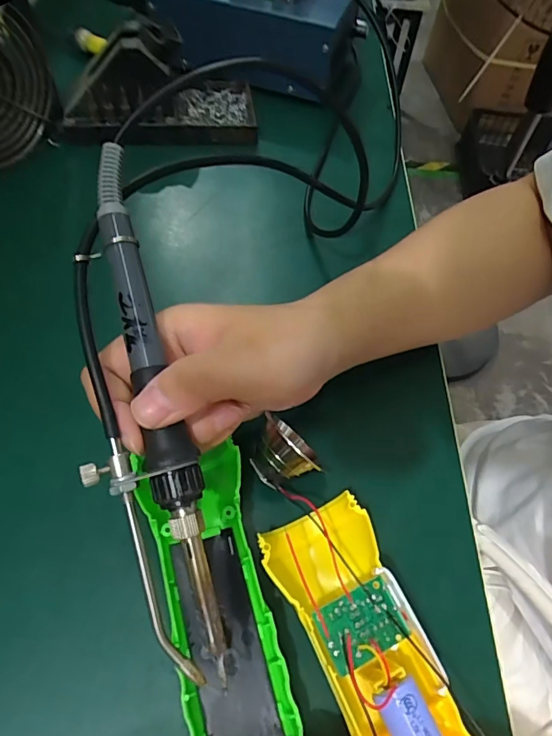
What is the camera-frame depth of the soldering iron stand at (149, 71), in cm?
39.5
